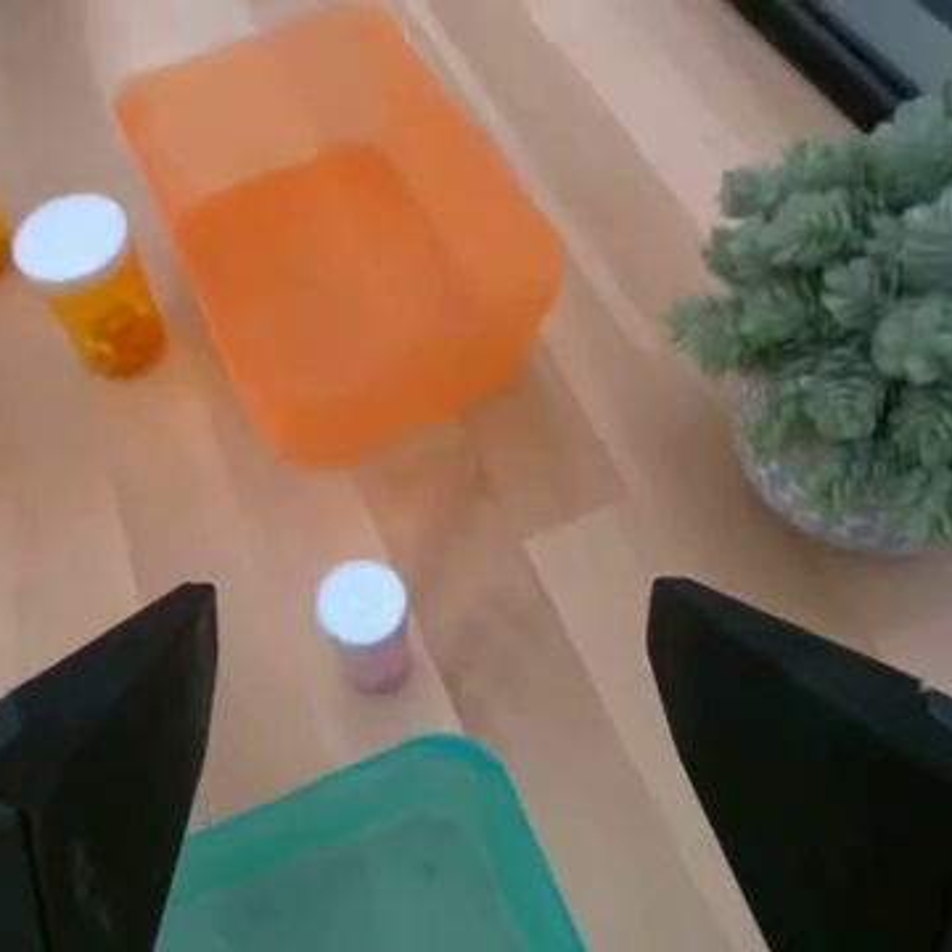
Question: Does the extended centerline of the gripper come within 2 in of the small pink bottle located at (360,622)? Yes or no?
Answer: no

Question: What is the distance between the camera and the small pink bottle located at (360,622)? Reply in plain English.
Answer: I'd say 9.8 in.

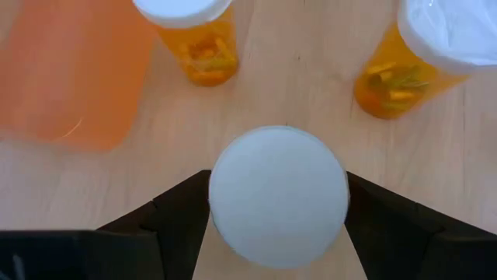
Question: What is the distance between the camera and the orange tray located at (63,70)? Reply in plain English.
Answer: I'd say 6.7 in.

